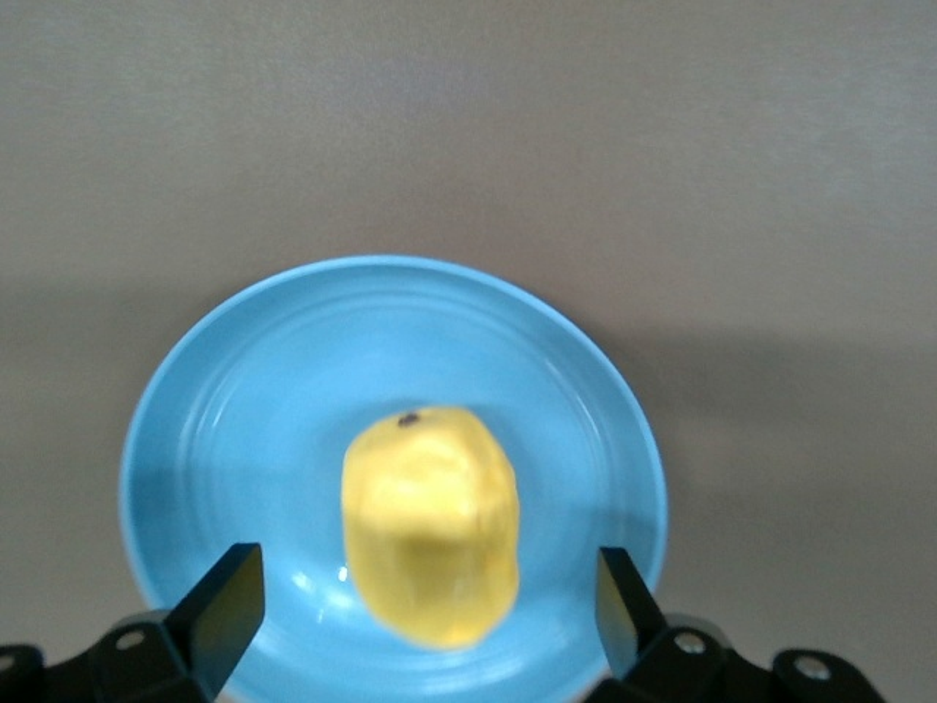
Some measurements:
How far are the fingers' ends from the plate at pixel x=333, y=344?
3.4 in
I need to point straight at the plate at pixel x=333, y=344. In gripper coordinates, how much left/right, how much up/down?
left: 1.6 in, up: 2.3 in
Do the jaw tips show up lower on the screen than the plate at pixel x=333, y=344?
yes
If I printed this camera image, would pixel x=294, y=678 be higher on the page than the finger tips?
no
